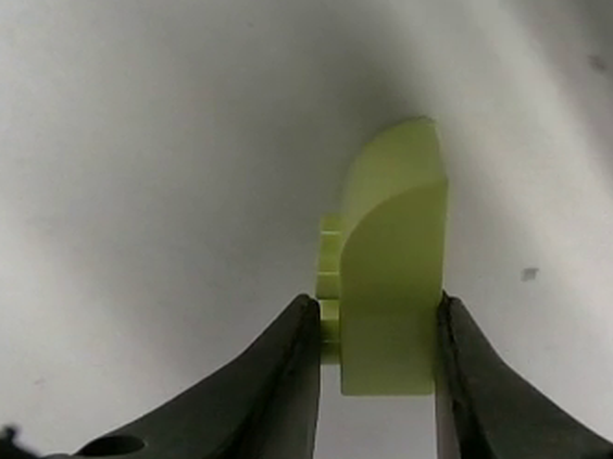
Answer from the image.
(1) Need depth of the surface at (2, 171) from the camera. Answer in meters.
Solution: 0.160 meters
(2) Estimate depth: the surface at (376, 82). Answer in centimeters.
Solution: 14.7 centimeters
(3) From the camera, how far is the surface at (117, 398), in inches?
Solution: 7.5 inches
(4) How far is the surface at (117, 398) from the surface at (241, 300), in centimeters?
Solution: 4.4 centimeters
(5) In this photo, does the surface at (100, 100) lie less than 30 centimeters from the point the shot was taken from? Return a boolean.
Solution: True
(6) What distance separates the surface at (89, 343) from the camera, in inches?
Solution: 7.1 inches
